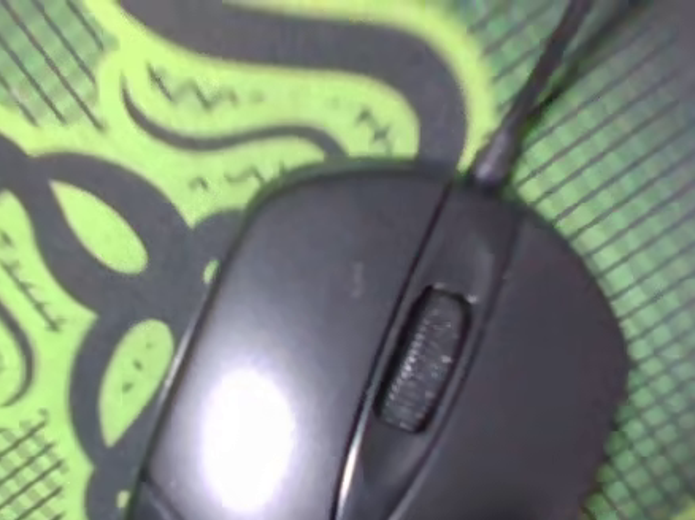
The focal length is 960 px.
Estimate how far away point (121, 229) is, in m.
0.147
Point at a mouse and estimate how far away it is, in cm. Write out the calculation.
Position in the image: (392, 392)
Edge pixels: (165, 381), (580, 507)
Size in pixels = √((580 − 165)² + (507 − 381)²) = 434 px
Physical size ≈ 5.8 cm
Depth = focal length × physical size ÷ size in pixels = 960 × 5.8 ÷ 434 = 12.8 cm
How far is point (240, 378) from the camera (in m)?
0.125
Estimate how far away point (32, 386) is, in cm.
15.6
